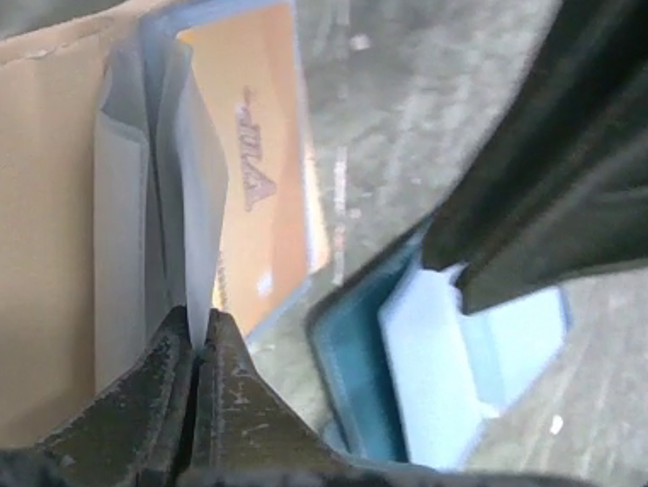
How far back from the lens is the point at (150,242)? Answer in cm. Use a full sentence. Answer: Looking through the camera, the point at (150,242) is about 14.3 cm away.
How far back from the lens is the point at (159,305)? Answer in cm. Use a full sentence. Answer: Looking through the camera, the point at (159,305) is about 14.5 cm away.
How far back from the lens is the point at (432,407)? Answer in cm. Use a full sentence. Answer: Looking through the camera, the point at (432,407) is about 29.1 cm away.
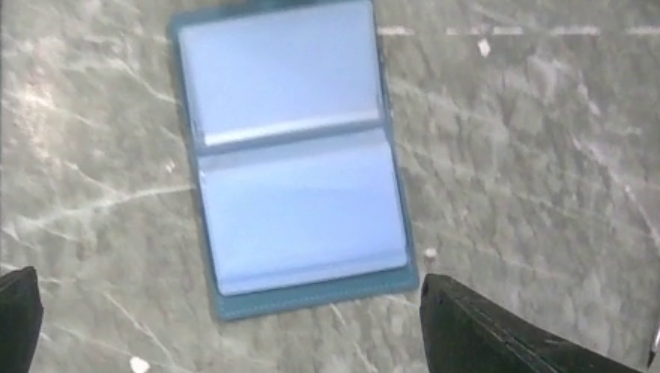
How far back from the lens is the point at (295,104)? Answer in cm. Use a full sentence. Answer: Looking through the camera, the point at (295,104) is about 33.0 cm away.
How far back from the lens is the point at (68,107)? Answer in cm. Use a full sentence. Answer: Looking through the camera, the point at (68,107) is about 32.8 cm away.
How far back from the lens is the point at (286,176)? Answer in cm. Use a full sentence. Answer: Looking through the camera, the point at (286,176) is about 32.8 cm away.
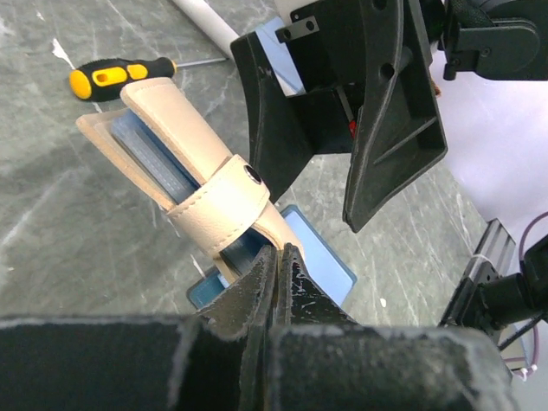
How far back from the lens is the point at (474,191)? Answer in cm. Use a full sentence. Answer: Looking through the camera, the point at (474,191) is about 76.1 cm away.
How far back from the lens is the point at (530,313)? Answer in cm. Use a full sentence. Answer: Looking through the camera, the point at (530,313) is about 46.7 cm away.
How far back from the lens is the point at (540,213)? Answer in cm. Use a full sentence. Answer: Looking through the camera, the point at (540,213) is about 69.9 cm away.
